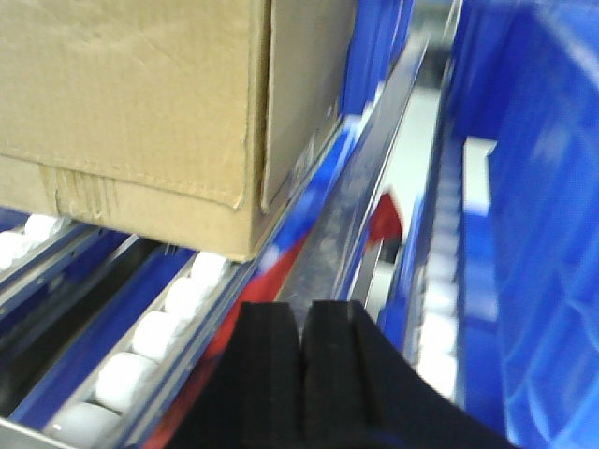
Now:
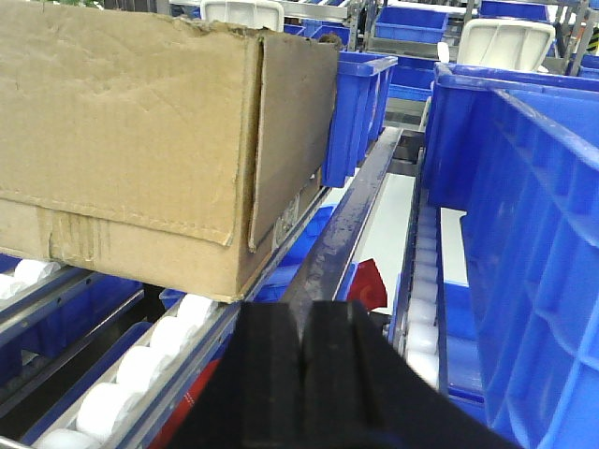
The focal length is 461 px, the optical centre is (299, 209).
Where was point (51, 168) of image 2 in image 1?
[48, 124]
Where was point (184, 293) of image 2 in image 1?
[197, 251]
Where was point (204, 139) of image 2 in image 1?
[208, 96]
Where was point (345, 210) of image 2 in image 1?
[363, 152]
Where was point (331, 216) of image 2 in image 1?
[349, 156]
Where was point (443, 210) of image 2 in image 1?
[469, 142]
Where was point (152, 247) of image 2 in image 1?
[160, 206]
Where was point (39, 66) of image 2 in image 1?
[21, 12]
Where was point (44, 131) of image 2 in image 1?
[35, 84]
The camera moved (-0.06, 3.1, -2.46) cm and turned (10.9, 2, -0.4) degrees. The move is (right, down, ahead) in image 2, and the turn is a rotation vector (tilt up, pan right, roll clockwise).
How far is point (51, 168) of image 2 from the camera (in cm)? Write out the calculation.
In image 1: (48, 124)
Lens distortion: small
With the camera's turn undone = (48, 124) rotated by (-10.9, -2, 0.4) degrees = (32, 210)
Disparity in y = 210 - 168 = 42 px
Pixels from centre = 210 - 209 = 1 px
Depth = (focal length * move down - pixels from centre * move ahead) / disparity = (461 * 3.1 - 1 * (-2.46)) / 42 = (1429.1 - (-2.46)) / 42 = 1431.56 / 42 = 34.1 cm
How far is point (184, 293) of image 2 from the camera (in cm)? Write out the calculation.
In image 1: (197, 251)
Lens distortion: small
With the camera's turn undone = (197, 251) rotated by (-10.9, -2, 0.4) degrees = (175, 342)
Disparity in y = 342 - 293 = 49 px
Pixels from centre = 342 - 209 = 133 px
Depth = (focal length * move down - pixels from centre * move ahead) / disparity = (461 * 3.1 - 133 * (-2.46)) / 49 = (1429.1 - (-327.18)) / 49 = 1756.28 / 49 = 35.8 cm
